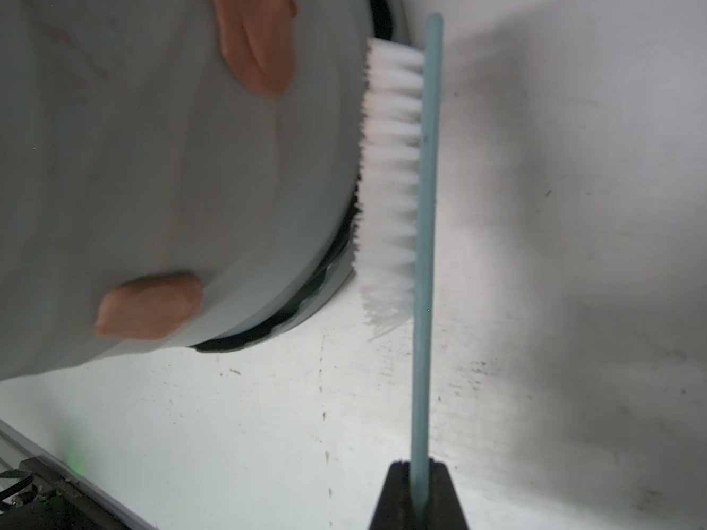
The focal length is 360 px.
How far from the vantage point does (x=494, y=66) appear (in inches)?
5.21

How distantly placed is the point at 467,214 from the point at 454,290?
0.093 feet

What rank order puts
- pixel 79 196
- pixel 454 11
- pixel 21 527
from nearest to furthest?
pixel 79 196, pixel 454 11, pixel 21 527

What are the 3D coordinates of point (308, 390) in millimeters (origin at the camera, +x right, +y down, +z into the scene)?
(-21, 59, 184)

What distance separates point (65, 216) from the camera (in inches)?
3.25

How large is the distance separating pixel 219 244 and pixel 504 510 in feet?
0.43

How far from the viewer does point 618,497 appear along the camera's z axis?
0.10 meters

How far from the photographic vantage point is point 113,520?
292mm

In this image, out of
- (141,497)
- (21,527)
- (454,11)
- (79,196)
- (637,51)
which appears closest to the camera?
(79,196)

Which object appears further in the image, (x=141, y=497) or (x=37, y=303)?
(x=141, y=497)

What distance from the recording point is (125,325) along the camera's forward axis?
0.330 feet

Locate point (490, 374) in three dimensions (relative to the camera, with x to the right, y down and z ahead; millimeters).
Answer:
(53, 39, 129)

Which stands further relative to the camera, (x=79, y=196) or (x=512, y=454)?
(x=512, y=454)

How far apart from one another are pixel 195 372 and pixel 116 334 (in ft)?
0.49

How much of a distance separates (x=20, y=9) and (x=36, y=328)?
0.196ft

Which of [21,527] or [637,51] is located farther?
[21,527]

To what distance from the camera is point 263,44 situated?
9.7 cm

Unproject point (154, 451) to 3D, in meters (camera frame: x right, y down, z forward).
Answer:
(-0.136, 0.122, 0.269)

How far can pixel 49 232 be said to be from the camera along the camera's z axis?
82 millimetres

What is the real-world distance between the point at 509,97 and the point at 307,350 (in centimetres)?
13.9

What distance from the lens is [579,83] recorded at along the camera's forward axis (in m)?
0.11

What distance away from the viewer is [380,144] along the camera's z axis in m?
0.09
